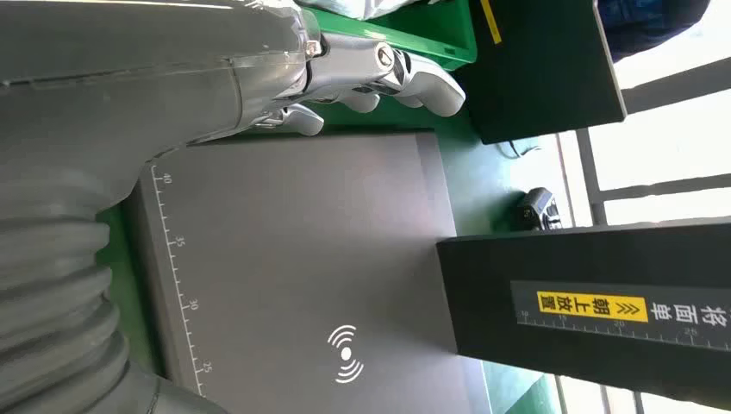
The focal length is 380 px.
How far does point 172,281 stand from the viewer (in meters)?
0.263

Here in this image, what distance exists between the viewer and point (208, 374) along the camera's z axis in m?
0.269

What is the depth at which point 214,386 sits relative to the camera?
270mm

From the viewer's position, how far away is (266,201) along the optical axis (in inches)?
12.59

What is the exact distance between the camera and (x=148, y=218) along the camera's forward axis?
0.258 metres

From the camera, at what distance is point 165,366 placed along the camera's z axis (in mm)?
262
